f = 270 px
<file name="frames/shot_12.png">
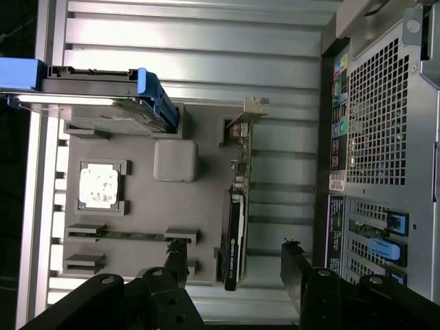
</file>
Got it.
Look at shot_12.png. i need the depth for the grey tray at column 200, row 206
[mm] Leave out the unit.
323
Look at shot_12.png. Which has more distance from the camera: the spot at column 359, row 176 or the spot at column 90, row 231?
spot at column 90, row 231
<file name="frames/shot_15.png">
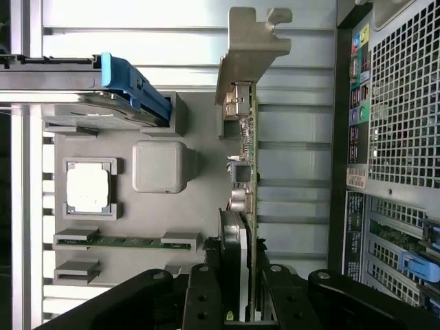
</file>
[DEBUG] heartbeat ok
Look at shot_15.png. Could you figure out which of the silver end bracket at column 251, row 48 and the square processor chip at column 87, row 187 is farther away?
square processor chip
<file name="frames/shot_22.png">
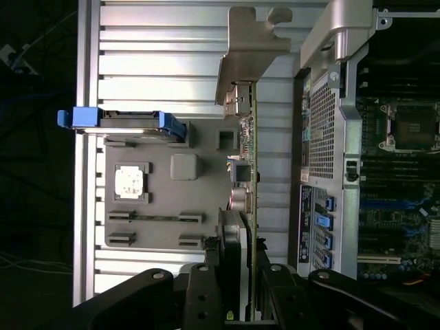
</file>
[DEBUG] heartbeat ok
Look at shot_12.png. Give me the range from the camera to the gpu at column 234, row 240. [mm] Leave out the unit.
246
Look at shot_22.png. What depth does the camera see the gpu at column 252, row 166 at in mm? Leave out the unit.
142
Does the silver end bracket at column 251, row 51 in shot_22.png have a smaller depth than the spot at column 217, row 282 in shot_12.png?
Yes
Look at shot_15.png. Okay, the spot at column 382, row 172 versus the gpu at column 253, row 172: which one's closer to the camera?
gpu at column 253, row 172
